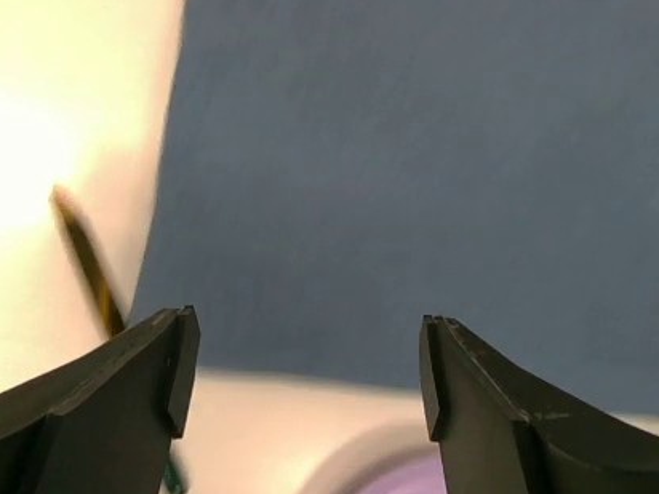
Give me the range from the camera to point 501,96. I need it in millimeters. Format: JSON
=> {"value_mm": 443}
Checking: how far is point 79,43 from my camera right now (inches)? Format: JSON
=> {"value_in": 13.8}
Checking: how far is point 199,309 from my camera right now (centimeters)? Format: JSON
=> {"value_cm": 37.9}
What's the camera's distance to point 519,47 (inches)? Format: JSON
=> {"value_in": 17.5}
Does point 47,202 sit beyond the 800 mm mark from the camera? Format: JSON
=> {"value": false}
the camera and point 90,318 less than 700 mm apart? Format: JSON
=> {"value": true}
